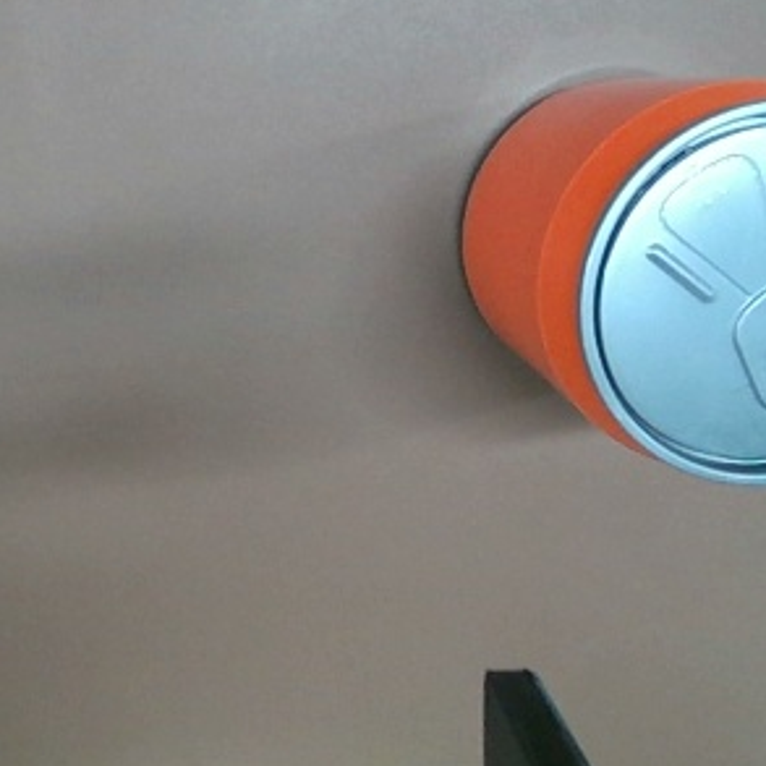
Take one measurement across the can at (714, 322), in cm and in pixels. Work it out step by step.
Real span ≈ 16.9 cm
Edge pixels: (709, 476), (724, 81)
Span in the image = √((724 - 709)² + (476 - 81)²) = 395 px
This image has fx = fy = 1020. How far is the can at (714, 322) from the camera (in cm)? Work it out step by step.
Depth = focal length × real span / span in the image = 1020 × 16.9 / 395 = 43.6 cm
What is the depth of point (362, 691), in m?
0.70
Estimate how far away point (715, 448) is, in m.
0.44
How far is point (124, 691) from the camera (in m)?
0.70
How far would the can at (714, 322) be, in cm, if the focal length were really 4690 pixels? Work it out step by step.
Depth = focal length × real span / span in the image = 4690 × 16.9 / 395 = 200.7 cm
